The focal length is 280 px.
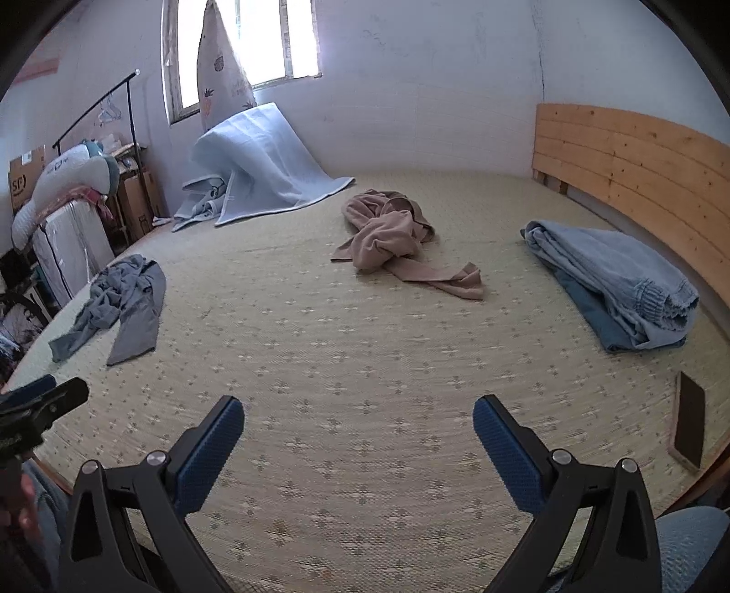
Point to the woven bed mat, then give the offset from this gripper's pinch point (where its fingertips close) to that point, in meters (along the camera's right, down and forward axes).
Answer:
(365, 365), offset (0.004, 0.018, 0.183)

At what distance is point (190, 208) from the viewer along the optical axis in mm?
1011

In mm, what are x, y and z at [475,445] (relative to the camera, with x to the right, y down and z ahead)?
(104, 117, 220)

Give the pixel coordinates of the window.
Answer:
(256, 41)

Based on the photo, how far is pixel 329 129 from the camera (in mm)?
1157

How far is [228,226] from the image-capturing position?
81.5 cm

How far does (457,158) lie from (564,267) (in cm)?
108.7

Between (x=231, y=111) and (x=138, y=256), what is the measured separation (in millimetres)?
911

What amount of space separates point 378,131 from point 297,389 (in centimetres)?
131.1

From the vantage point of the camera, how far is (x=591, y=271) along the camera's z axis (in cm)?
32.6

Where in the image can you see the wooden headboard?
(639, 154)

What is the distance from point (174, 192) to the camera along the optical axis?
1.338 m

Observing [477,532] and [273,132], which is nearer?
[477,532]

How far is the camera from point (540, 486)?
5.5 cm

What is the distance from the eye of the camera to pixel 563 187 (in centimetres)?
96.1

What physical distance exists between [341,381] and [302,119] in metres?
1.363

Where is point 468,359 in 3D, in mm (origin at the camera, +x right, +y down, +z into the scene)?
(123, 49, 301)

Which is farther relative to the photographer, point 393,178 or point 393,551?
point 393,178

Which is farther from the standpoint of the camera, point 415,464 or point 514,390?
point 514,390

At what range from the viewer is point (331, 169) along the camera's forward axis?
1.278 meters
